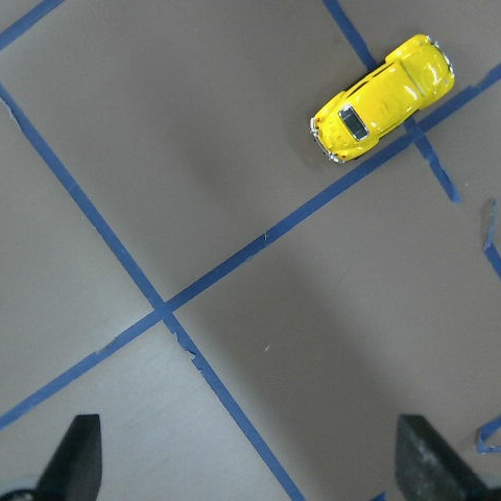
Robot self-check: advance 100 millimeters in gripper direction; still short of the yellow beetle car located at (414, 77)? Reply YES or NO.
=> YES
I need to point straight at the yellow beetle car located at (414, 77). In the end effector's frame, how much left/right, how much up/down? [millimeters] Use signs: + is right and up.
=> 145, 167
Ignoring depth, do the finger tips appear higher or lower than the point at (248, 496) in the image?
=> higher
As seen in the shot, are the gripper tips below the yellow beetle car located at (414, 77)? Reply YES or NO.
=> YES
